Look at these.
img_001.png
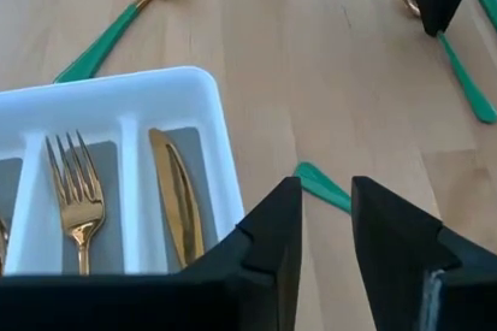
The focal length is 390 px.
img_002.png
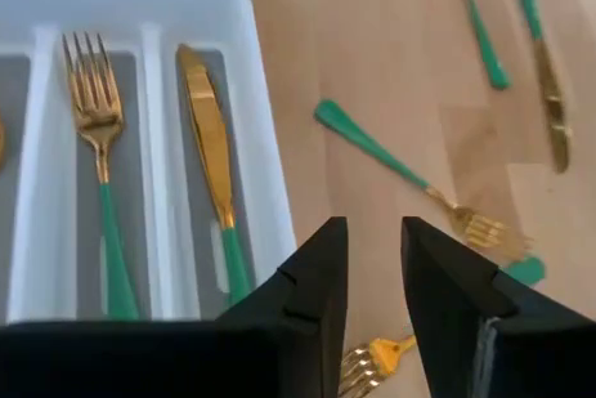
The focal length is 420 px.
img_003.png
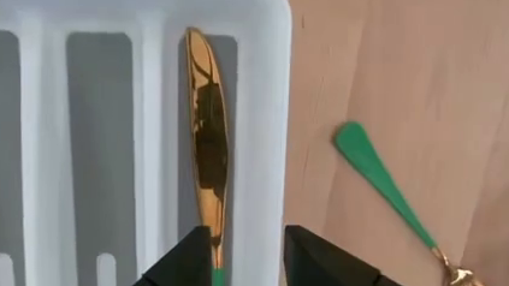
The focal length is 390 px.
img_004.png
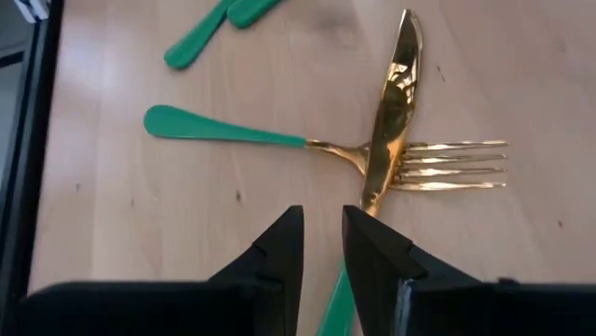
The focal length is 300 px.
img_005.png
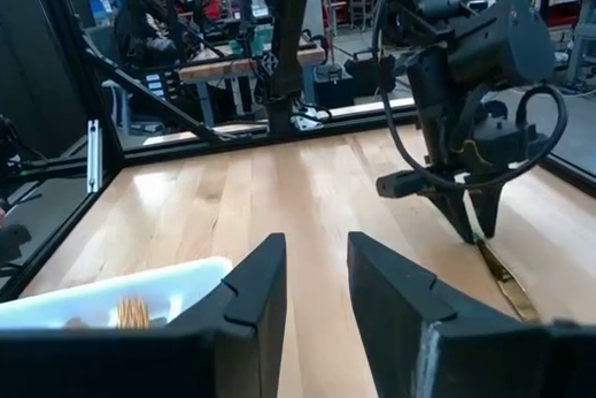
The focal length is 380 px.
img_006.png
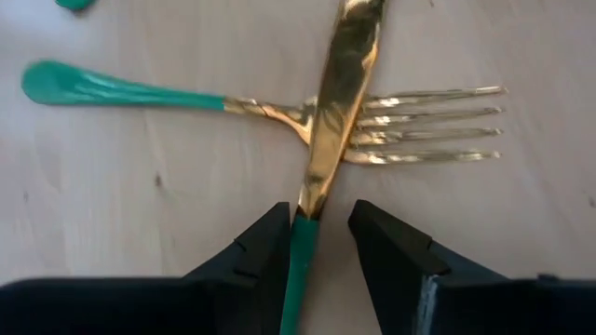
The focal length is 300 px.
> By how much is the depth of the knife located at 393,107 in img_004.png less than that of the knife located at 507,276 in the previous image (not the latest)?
19.6 centimeters.
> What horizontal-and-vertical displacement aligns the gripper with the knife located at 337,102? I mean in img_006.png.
Right by 0.2 centimeters, up by 4.1 centimeters.
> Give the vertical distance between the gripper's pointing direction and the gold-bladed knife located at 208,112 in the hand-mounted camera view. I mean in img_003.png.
Up by 1.7 centimeters.
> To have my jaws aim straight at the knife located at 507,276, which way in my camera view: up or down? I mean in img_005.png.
Down.
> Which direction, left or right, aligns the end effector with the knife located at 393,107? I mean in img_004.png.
Right.
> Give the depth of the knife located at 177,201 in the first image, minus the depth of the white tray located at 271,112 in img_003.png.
7.1 centimeters.
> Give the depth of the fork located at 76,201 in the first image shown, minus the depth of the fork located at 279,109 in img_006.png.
14.4 centimeters.
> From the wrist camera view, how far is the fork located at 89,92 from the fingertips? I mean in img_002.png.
22.8 centimeters.
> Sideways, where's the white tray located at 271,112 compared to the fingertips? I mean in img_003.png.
Right by 1.7 centimeters.
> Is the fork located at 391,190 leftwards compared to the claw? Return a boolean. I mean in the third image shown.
False
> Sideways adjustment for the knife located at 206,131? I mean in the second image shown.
Left by 9.4 centimeters.
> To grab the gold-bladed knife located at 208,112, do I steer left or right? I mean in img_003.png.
Left.
